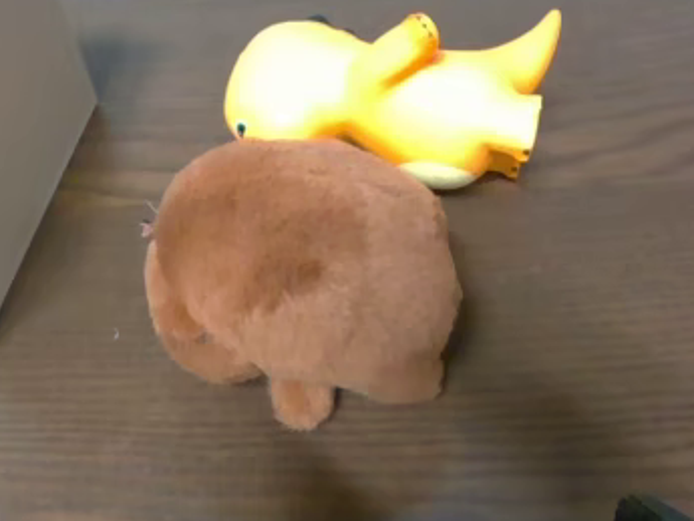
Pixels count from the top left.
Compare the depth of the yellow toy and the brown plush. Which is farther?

the yellow toy

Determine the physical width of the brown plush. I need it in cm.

10.0 cm

